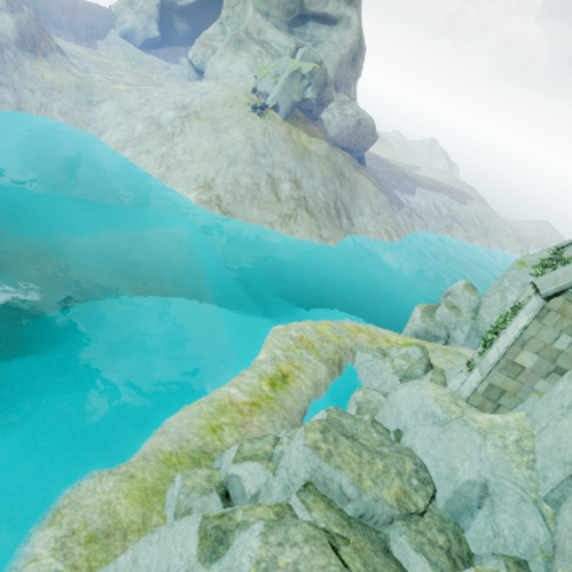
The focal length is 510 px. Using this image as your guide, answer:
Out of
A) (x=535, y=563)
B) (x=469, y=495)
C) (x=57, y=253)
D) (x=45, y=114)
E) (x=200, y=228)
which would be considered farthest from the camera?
(x=45, y=114)

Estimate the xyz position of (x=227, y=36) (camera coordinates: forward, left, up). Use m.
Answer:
(50.51, 6.06, 25.16)

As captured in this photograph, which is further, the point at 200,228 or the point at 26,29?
the point at 26,29

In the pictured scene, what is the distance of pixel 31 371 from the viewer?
1811cm

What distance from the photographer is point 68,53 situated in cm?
4751

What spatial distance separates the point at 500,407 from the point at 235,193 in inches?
1030

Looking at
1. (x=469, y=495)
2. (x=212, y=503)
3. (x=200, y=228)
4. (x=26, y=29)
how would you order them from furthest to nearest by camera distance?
(x=26, y=29)
(x=200, y=228)
(x=212, y=503)
(x=469, y=495)

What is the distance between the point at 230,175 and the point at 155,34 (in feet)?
108

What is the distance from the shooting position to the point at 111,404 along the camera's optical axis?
17332 mm

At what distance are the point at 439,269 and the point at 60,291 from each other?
38.5m

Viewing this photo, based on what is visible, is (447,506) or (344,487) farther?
(447,506)

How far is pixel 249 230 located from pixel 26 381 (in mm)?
21917

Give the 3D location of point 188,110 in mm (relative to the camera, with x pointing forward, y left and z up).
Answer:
(40064, 7917, 14167)

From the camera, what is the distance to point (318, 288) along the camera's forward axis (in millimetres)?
39498

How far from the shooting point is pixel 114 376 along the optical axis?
1875 centimetres

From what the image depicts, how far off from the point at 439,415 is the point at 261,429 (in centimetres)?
629

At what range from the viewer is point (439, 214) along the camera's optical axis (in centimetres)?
6481

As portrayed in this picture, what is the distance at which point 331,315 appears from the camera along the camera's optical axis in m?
30.5

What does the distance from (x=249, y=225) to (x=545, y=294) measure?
83.5 ft

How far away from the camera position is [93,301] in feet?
81.4

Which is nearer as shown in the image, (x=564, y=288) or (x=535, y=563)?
(x=535, y=563)

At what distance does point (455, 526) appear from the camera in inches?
487

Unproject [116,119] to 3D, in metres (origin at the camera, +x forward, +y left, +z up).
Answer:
(39.52, 13.80, 13.52)
